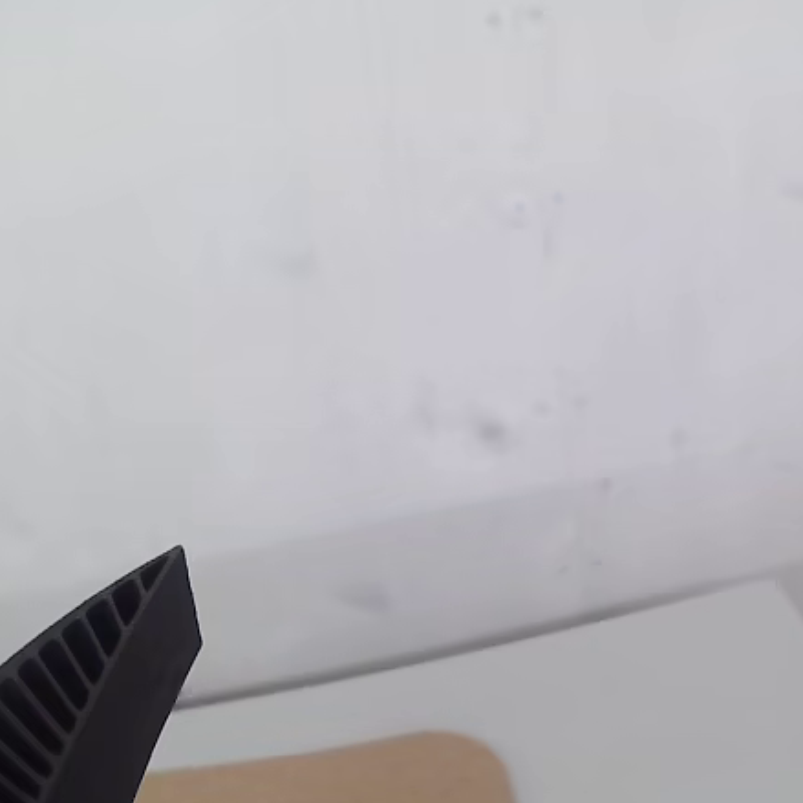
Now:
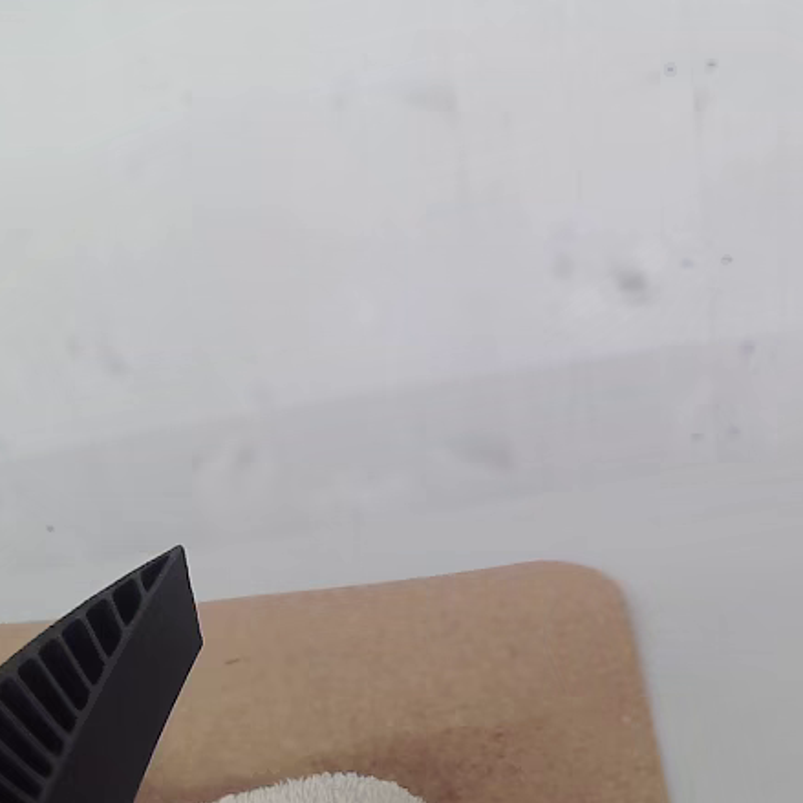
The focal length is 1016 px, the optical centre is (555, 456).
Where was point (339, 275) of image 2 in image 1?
[214, 438]
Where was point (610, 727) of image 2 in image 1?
out of view
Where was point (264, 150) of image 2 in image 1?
[137, 321]
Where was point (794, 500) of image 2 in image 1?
[653, 658]
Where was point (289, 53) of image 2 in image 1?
[157, 225]
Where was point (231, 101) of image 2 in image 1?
[104, 273]
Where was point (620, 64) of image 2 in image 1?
[472, 222]
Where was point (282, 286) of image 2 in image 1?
[162, 450]
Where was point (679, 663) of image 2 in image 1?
out of view
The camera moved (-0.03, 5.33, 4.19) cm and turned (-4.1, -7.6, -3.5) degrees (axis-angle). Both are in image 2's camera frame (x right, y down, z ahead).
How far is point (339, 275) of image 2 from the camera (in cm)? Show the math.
In image 1: (214, 438)
Lens distortion: too large to triangulate
Estimated depth ≈ 72.7 cm
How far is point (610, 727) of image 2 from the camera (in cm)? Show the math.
In image 1: out of view, so can't triangulate
Estimated depth ≈ 37.2 cm
